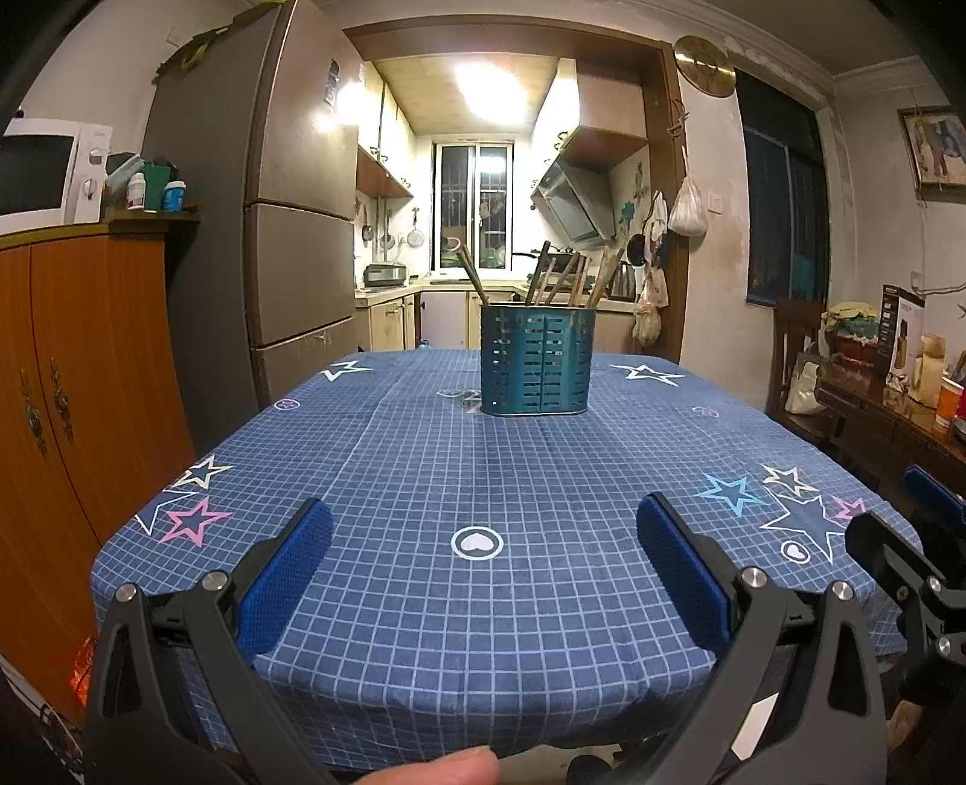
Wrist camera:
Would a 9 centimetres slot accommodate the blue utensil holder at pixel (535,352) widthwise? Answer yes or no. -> No
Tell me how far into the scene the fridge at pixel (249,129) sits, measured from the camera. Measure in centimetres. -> Approximately 57.2 centimetres
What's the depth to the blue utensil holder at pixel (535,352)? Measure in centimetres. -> Approximately 45.5 centimetres
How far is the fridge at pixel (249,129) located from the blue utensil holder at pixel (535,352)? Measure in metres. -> Approximately 0.869 metres
